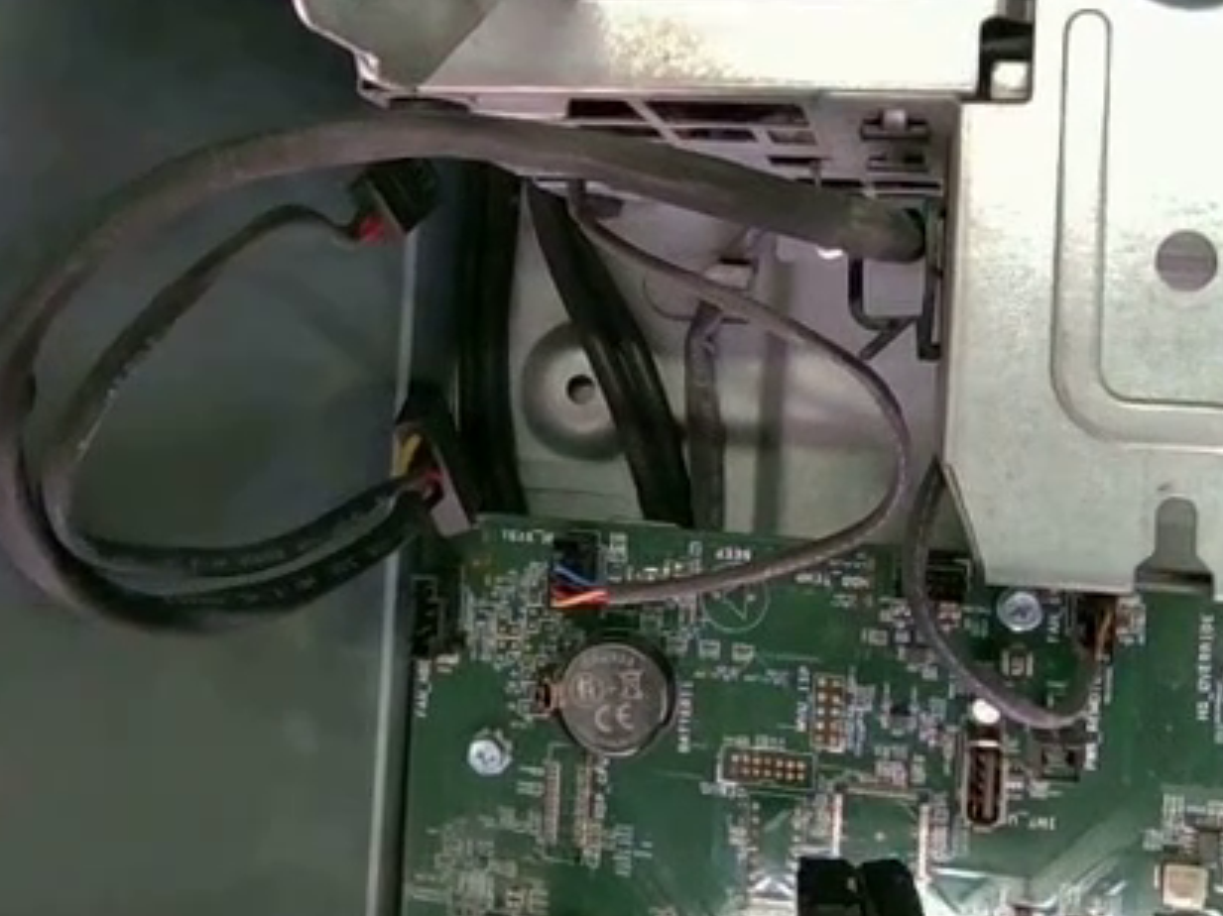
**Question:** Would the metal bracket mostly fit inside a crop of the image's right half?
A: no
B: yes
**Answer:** B

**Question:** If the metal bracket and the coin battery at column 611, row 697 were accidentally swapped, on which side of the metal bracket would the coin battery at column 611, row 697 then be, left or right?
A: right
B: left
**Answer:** A

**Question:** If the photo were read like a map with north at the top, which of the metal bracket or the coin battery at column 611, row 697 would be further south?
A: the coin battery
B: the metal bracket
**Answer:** A

